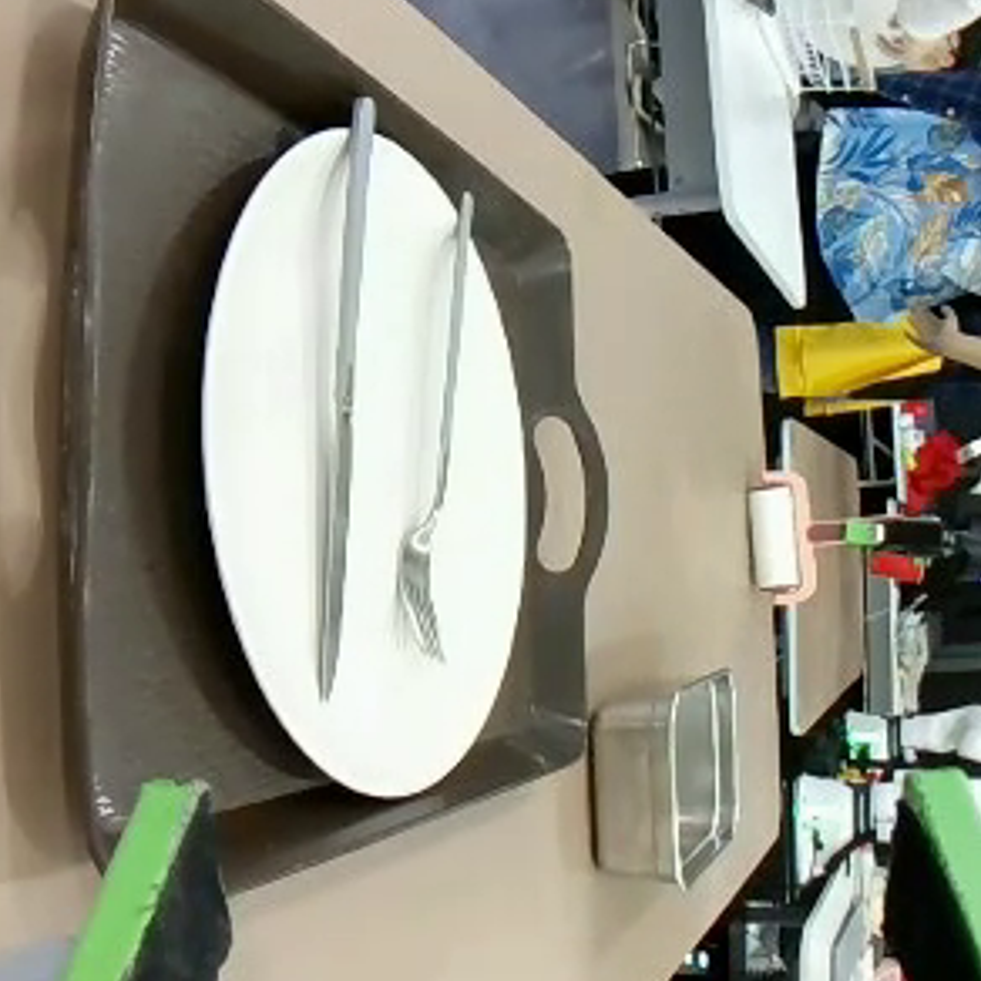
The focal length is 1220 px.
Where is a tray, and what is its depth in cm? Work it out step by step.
Location: (203, 82)
Edge pixels: (329, 859), (341, 57)
Size in the image = √((341 - 329)² + (859 - 57)²) = 802 px
Actual size ≈ 28.6 cm
Distance = focal length × actual size / size in the image = 1220 × 28.6 / 802 = 43.5 cm
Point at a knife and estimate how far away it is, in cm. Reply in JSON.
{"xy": [361, 112], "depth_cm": 44.0}
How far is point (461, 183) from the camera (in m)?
0.537
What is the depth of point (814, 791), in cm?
224.1
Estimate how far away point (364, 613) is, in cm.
45.7
